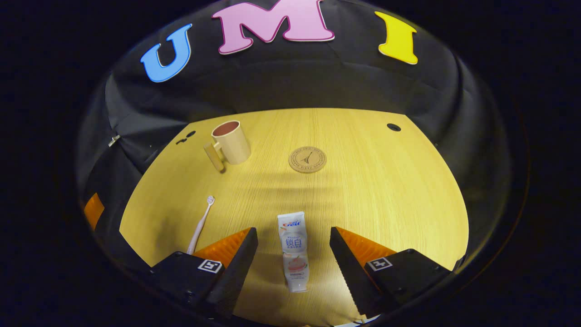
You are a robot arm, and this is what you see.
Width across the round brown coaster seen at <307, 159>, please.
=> Approximately 3.7 inches.
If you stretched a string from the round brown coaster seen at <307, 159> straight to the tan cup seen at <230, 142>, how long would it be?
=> I'd say 7.8 inches.
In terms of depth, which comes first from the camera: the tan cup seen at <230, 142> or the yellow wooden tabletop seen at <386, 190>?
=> That would be the yellow wooden tabletop.
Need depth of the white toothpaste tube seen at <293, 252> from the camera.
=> 7.9 inches, roughly.
